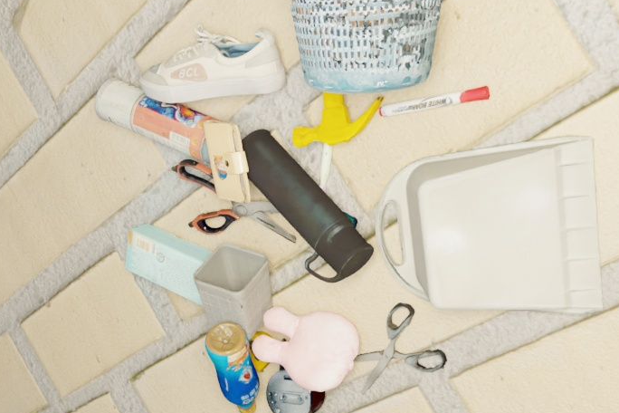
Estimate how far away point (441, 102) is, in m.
1.050
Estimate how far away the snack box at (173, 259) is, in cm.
136.9
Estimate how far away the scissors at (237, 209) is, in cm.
126.6
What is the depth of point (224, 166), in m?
1.173
